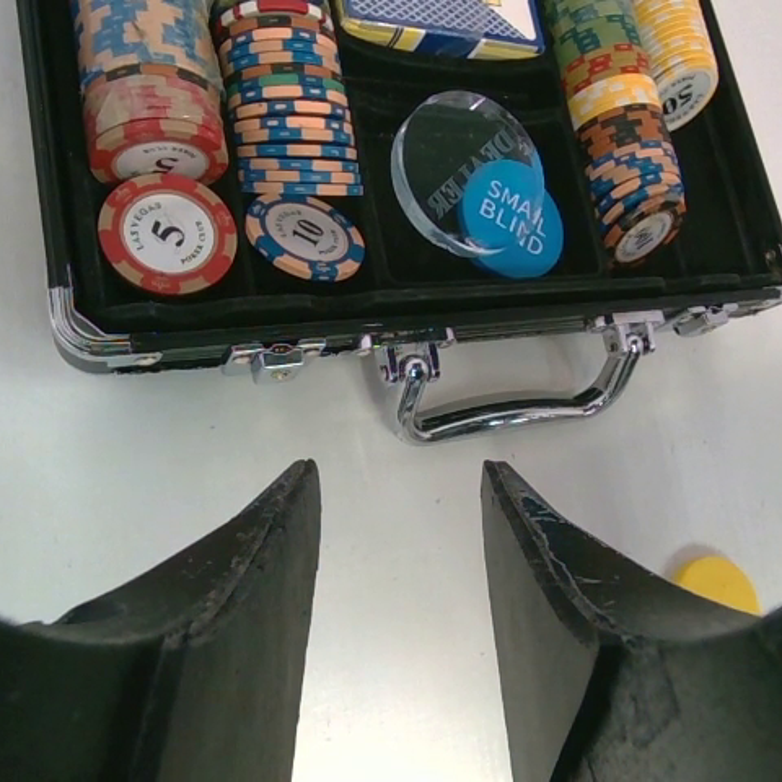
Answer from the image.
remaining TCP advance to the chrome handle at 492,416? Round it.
8 centimeters

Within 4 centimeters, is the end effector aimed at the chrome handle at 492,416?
no

